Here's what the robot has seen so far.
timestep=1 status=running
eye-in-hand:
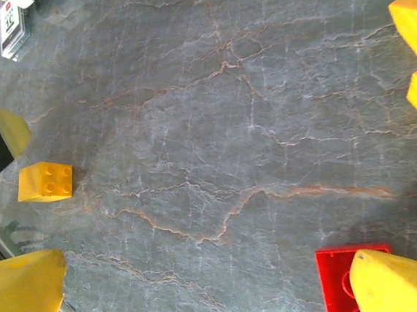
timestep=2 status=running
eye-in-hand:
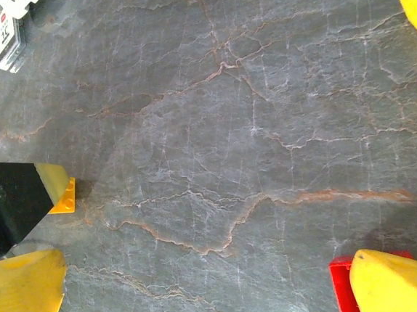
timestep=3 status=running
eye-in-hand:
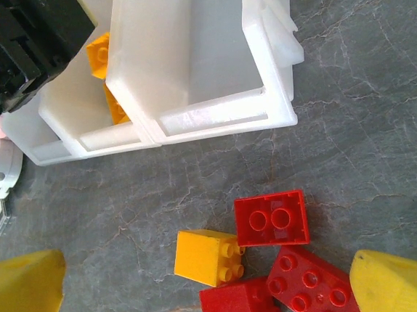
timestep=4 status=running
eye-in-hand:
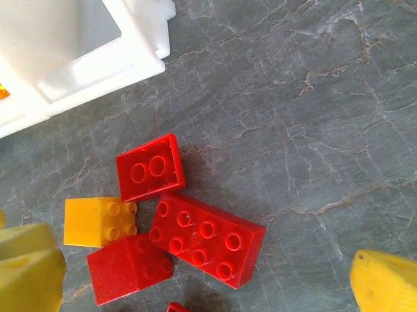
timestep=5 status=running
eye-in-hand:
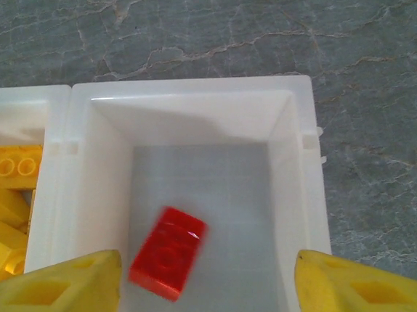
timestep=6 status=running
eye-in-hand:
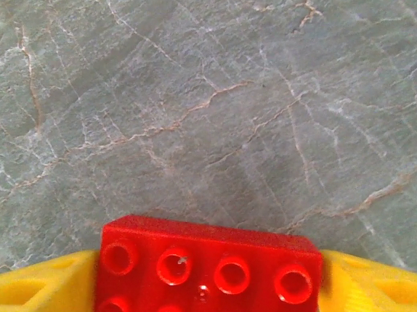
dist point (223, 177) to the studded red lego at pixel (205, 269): 3.3 centimetres.
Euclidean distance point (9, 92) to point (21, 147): 2.2 centimetres.
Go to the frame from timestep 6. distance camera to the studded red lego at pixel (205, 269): 7.6 centimetres.
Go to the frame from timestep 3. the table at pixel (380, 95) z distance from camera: 17.3 centimetres.
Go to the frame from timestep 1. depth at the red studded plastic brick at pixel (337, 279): 13.2 centimetres.
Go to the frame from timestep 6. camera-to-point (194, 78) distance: 10.2 centimetres.
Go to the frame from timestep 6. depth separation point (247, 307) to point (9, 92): 3.6 centimetres.
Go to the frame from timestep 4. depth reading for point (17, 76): 20.7 centimetres.
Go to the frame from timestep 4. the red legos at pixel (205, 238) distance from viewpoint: 15.4 centimetres.
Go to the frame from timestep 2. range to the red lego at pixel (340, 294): 12.1 centimetres.
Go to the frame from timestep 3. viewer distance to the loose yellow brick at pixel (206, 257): 19.4 centimetres.
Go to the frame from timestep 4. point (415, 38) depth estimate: 13.4 centimetres.
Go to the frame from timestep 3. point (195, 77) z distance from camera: 26.7 centimetres.
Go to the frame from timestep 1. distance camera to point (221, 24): 21.5 centimetres.
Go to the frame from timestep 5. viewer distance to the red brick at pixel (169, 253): 15.9 centimetres.
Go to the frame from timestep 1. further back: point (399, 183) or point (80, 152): Point (80, 152).
